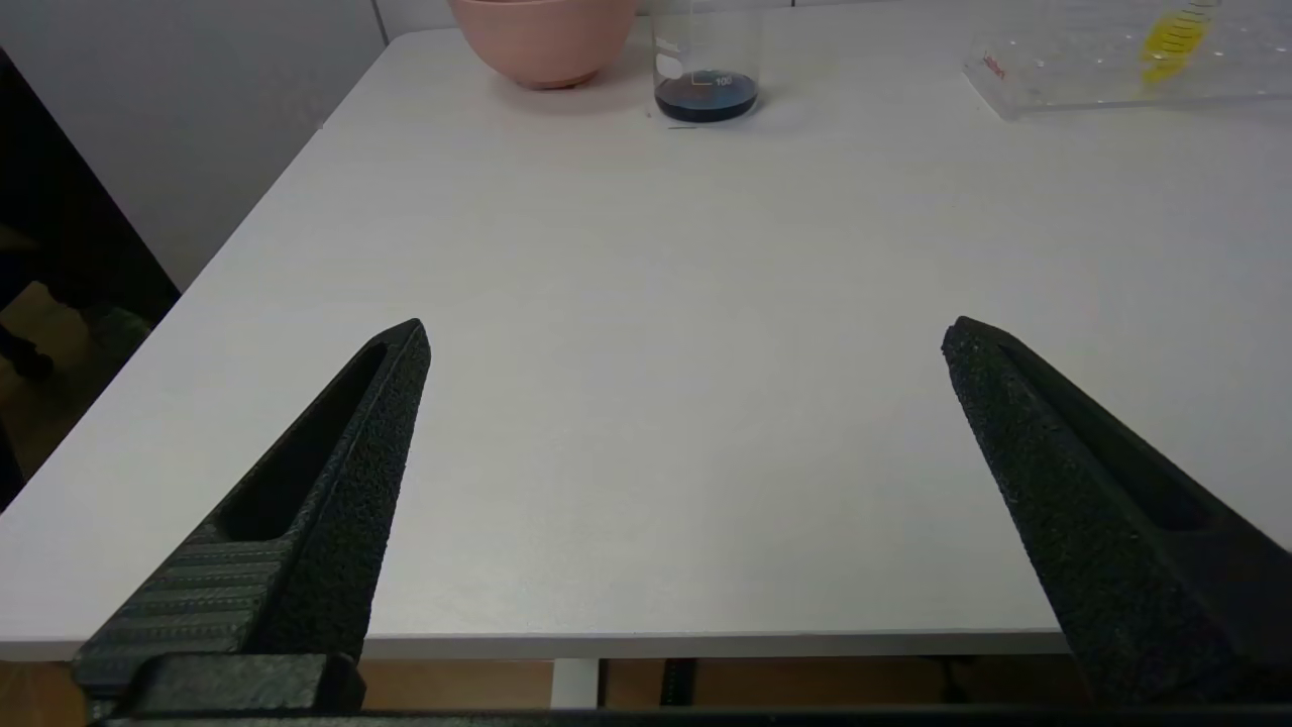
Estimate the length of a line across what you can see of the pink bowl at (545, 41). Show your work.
Real size ≈ 11.5 cm
Edge pixels: (469, 44), (623, 44)
Apparent size = 623 − 469 = 154 px
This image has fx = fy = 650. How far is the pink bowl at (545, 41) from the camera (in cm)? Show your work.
Depth = focal length × real size / apparent size = 650 × 11.5 / 154 = 48.5 cm
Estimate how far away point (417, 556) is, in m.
0.235
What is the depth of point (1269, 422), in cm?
25.0
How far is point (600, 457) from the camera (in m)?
0.260
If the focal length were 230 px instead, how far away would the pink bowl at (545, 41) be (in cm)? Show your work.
Depth = focal length × real size / apparent size = 230 × 11.5 / 154 = 17.2 cm
